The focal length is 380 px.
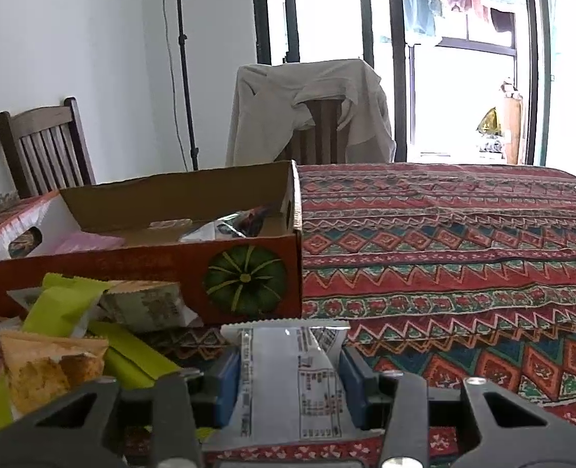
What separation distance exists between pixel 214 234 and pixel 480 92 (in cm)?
382.7

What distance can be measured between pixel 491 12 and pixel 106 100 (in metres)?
3.23

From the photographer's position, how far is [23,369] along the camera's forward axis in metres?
0.14

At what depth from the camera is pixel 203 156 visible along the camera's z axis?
1913 mm

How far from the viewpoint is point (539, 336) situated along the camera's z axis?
0.736 feet

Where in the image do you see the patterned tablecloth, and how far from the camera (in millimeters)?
[470,265], 329 millimeters

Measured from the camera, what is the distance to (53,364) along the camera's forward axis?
0.15m

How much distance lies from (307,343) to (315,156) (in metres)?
1.15

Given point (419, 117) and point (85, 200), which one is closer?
point (85, 200)

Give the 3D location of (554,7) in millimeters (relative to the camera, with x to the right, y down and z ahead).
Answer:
(1718, -1535, 1714)

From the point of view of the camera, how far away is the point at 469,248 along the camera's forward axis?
1.185 feet

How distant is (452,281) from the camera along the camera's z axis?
0.999 feet

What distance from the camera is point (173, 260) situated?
24.8 cm

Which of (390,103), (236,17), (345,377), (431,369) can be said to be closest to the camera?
(345,377)

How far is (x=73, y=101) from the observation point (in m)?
1.10

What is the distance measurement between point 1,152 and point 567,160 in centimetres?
298.2

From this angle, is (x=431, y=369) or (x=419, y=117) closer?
(x=431, y=369)

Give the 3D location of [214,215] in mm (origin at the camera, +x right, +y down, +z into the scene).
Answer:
(-91, -23, 470)
